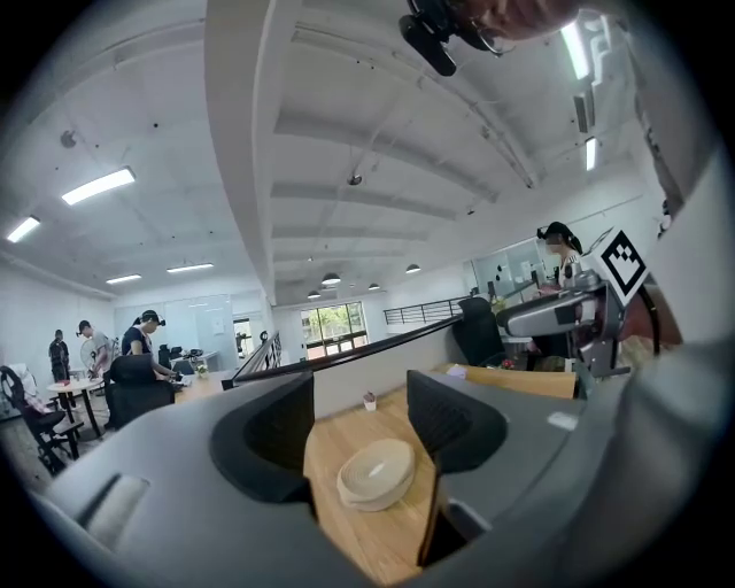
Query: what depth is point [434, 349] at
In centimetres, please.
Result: 112.3 centimetres
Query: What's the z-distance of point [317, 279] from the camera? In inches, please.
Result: 300.9 inches
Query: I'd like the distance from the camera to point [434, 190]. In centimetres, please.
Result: 382.3 centimetres
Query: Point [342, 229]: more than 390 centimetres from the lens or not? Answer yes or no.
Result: Yes
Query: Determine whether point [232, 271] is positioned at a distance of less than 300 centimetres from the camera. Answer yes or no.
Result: No
